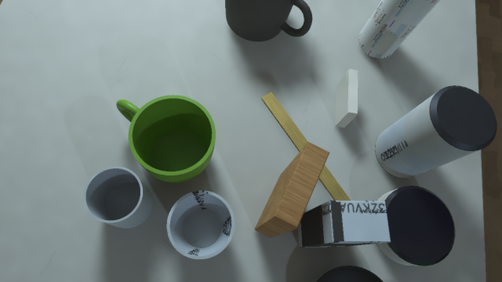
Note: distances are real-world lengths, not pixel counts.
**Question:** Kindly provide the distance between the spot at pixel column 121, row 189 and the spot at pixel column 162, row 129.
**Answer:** 3 inches

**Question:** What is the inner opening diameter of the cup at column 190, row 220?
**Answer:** 2 inches

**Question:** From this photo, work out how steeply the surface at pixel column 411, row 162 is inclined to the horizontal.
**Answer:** 90°

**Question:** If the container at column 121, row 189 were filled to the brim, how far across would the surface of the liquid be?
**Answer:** 2 inches

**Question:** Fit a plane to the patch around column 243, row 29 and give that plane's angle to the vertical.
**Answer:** 5°

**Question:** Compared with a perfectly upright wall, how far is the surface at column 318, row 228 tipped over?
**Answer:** 0°

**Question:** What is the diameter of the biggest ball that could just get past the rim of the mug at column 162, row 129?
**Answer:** 3 inches

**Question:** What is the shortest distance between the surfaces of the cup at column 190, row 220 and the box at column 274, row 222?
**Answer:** 1 inch

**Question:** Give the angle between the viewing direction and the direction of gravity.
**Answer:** 20°

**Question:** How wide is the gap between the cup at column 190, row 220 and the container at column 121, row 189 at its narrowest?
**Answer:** 1 inch

